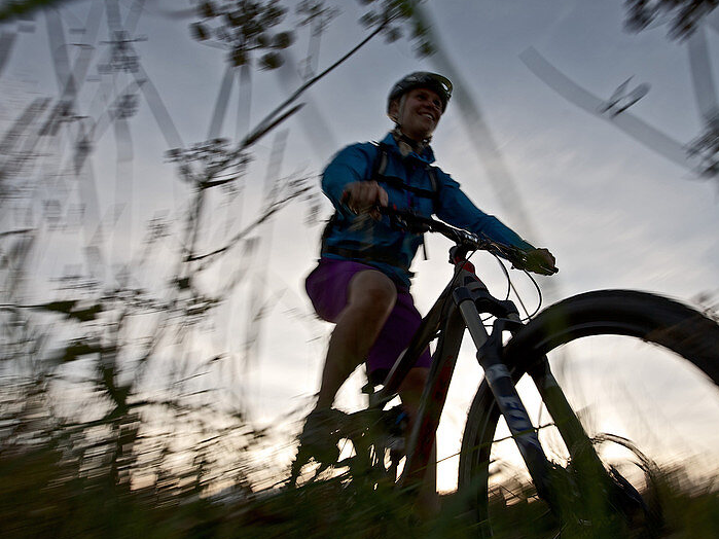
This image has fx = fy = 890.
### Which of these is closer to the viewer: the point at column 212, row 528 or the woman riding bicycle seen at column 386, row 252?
The point at column 212, row 528

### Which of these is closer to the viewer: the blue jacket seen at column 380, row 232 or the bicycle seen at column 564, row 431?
The bicycle

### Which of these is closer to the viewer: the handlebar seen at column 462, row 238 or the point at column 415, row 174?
The handlebar seen at column 462, row 238

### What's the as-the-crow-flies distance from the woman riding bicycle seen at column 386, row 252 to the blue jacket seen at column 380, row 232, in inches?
About 2.9in

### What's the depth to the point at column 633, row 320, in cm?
About 199.7cm

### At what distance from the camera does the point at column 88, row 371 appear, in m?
About 1.723m

